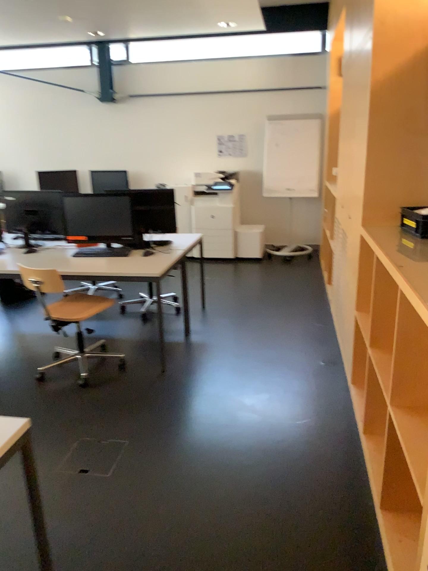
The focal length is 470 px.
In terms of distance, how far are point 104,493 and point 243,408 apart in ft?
3.17

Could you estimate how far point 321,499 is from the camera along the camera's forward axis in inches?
82.8

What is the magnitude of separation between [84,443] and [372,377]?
5.08 ft

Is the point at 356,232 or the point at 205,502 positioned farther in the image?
the point at 356,232

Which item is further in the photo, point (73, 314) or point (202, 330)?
point (202, 330)

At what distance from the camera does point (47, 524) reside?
2020mm

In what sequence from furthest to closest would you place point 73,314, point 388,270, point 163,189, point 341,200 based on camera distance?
point 163,189 → point 73,314 → point 341,200 → point 388,270

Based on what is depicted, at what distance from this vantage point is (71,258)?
3418mm

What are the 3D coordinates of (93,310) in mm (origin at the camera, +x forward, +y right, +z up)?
(3242, -817, -211)

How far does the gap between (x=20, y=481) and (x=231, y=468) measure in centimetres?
98

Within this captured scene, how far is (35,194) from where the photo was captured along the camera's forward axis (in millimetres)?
4047

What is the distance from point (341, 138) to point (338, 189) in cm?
31

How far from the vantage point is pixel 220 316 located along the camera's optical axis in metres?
4.29

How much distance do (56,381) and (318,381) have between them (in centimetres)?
174

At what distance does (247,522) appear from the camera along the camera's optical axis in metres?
2.00

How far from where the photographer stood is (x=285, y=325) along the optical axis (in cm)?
412

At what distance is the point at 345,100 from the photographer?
262cm

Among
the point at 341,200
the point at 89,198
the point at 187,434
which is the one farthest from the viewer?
the point at 89,198

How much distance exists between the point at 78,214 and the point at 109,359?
1149mm

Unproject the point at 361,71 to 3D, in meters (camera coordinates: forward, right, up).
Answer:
(2.45, 0.77, 1.08)

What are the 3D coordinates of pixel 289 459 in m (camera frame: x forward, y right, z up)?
(2.38, 0.38, -0.90)

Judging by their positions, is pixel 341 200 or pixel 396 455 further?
pixel 341 200

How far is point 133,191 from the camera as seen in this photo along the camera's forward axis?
3.88 meters
